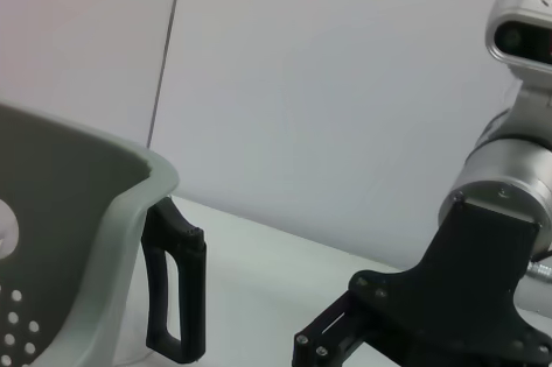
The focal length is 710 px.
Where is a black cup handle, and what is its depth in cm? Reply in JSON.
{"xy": [168, 233], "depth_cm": 44.0}
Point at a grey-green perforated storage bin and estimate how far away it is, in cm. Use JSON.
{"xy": [11, 334], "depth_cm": 29.6}
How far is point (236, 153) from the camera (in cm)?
84.9
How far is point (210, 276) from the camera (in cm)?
67.2
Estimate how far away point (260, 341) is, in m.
0.573
